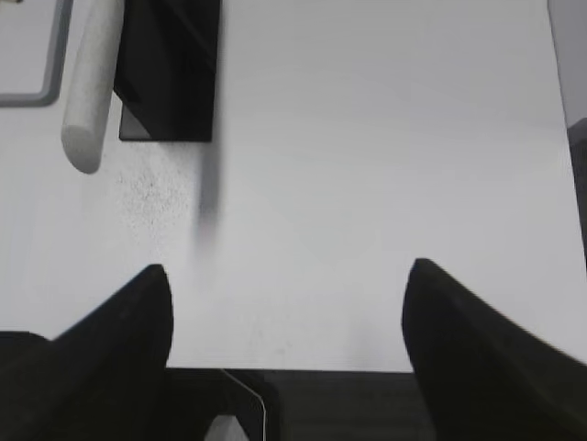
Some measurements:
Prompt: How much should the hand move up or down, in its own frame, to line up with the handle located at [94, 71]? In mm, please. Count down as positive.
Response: -37

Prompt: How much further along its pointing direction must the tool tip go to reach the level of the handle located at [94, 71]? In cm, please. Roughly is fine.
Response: 15

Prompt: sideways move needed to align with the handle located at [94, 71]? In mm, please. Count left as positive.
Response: 102

